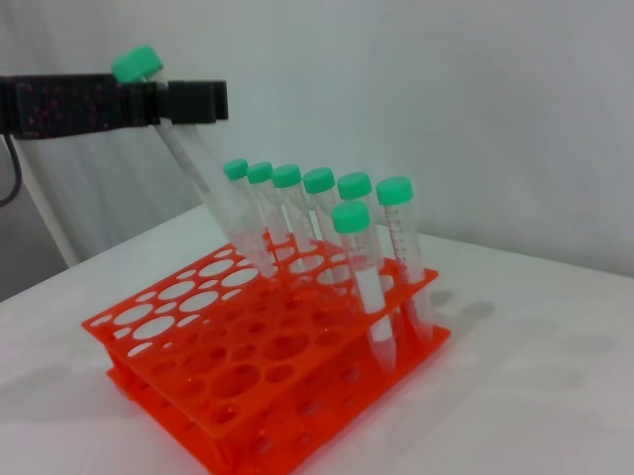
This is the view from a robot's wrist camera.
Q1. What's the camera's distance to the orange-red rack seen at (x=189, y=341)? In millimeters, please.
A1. Approximately 394 mm.

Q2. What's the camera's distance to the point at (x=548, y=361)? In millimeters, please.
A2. Approximately 373 mm.

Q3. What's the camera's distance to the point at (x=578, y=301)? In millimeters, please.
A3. Approximately 420 mm.

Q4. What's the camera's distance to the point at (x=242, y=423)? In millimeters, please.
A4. Approximately 309 mm.

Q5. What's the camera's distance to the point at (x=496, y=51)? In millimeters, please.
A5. Approximately 443 mm.

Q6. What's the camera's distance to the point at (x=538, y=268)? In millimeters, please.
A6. Approximately 470 mm.

